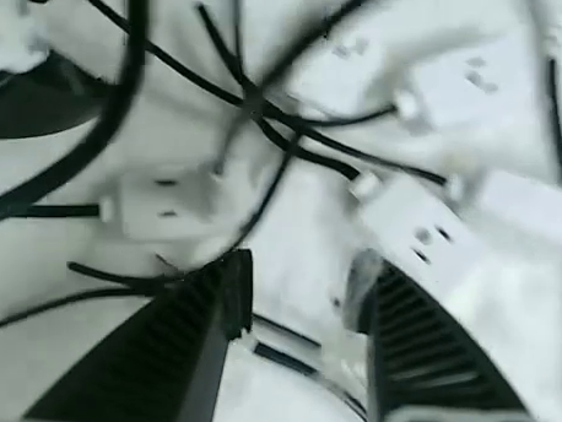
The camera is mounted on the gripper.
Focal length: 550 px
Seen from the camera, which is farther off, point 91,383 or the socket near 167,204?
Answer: the socket near 167,204
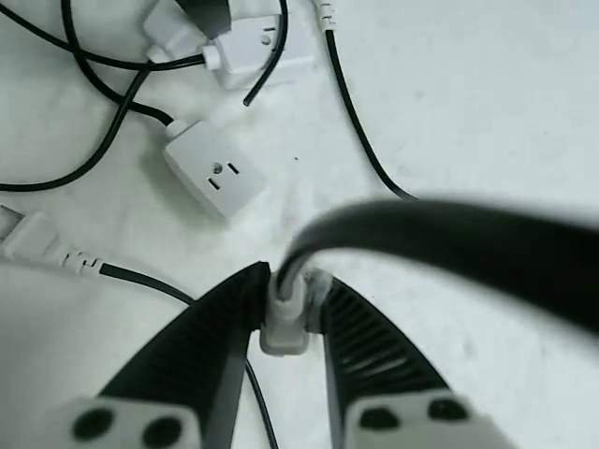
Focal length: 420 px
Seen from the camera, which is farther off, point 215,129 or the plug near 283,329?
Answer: point 215,129
